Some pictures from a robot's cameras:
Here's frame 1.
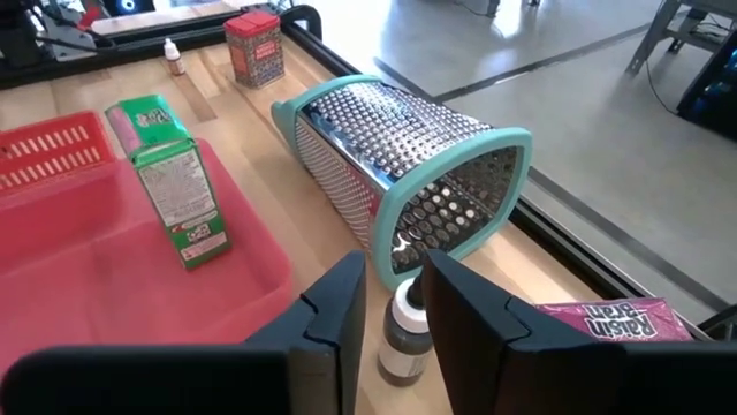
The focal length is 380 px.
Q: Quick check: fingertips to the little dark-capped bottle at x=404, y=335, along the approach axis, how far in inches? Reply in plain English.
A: The forward offset of the little dark-capped bottle at x=404, y=335 from the gripper's fingertips along the gripper's pointing direction is 3.0 in.
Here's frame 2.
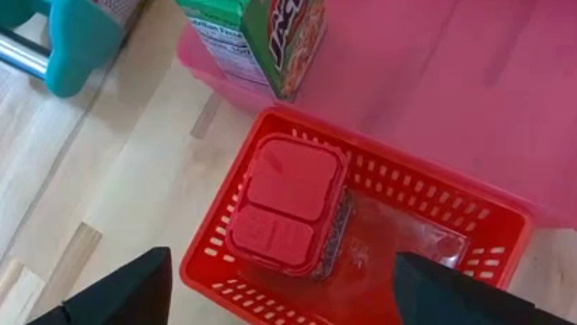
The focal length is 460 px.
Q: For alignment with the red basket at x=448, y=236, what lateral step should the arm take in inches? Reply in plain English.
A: Relative to the jaws, the side-to-side position of the red basket at x=448, y=236 is 4.5 in to the right.
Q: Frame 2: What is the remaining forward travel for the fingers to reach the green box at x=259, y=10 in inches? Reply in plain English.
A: Along the tool axis, the green box at x=259, y=10 sits beyond the tool tip by 5.7 in.
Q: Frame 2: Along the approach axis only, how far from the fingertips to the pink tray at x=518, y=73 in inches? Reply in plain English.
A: The remaining forward travel before the fingers are even with the pink tray at x=518, y=73 is 7.8 in.
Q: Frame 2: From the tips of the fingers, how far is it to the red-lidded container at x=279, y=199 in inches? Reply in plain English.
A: From the fingertips, the distance to the red-lidded container at x=279, y=199 comes to 4.4 in.
